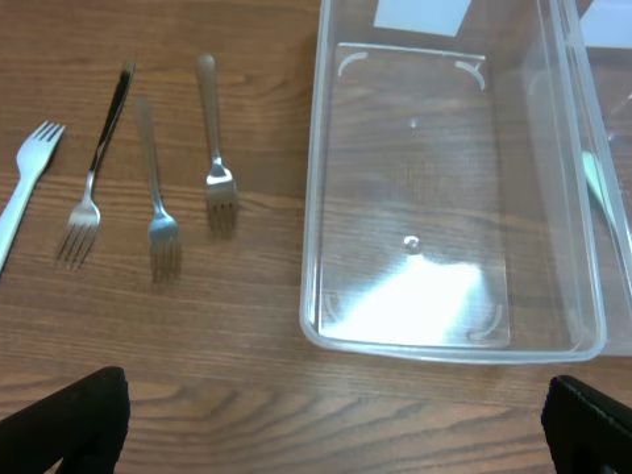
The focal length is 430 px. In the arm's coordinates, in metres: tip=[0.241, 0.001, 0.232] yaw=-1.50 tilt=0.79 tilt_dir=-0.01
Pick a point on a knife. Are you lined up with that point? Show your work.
Knife: pixel (593, 166)
Spot straight below the gripper: (308, 385)
Gap right in the image ≈ 0.193 m
Gap up in the image ≈ 0.149 m
Image right, in the arm's axes = (cos(yaw), sin(yaw)) = (cos(-1.50), sin(-1.50)) = (0.071, -0.997)
Image up, in the arm's axes = (-sin(yaw), cos(yaw)) = (0.997, 0.071)
Move = gap right · image right + gap up · image up = 0.193 · (0.071, -0.997) + 0.149 · (0.997, 0.071) = (0.162, -0.182) m
Goal = tip + move = (0.241, 0.001) + (0.162, -0.182) = (0.403, -0.181) m
Distance to move = √(0.162² + (-0.182)²) = 0.244 m
Lined up (within 0.02 m)? 0.244 ≥ 0.02, so no
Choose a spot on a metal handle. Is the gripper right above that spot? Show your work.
Metal handle: pixel (207, 67)
Spot straight below the gripper: (308, 385)
Gap right in the image ≈ -0.106 m
Gap up in the image ≈ 0.284 m
Image right, in the arm's axes = (cos(yaw), sin(yaw)) = (cos(-1.50), sin(-1.50)) = (0.071, -0.997)
Image up, in the arm's axes = (-sin(yaw), cos(yaw)) = (0.997, 0.071)
Move = gap right · image right + gap up · image up = -0.106 · (0.071, -0.997) + 0.284 · (0.997, 0.071) = (0.276, 0.126) m
Goal = tip + move = (0.241, 0.001) + (0.276, 0.126) = (0.517, 0.127) m
Distance to move = √(0.276² + 0.126²) = 0.303 m
Lined up (within 0.02 m)? 0.303 ≥ 0.02, so no
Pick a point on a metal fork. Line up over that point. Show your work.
Metal fork: pixel (221, 188)
Spot straight below the gripper: (308, 385)
Gap right in the image ≈ -0.079 m
Gap up in the image ≈ 0.157 m
Image right, in the arm's axes = (cos(yaw), sin(yaw)) = (cos(-1.50), sin(-1.50)) = (0.071, -0.997)
Image up, in the arm's axes = (-sin(yaw), cos(yaw)) = (0.997, 0.071)
Move = gap right · image right + gap up · image up = -0.079 · (0.071, -0.997) + 0.157 · (0.997, 0.071) = (0.151, 0.090) m
Goal = tip + move = (0.241, 0.001) + (0.151, 0.090) = (0.392, 0.091) m
Distance to move = √(0.151² + 0.090²) = 0.176 m
Lined up before moving (within 0.02 m)? 0.176 ≥ 0.02, so no
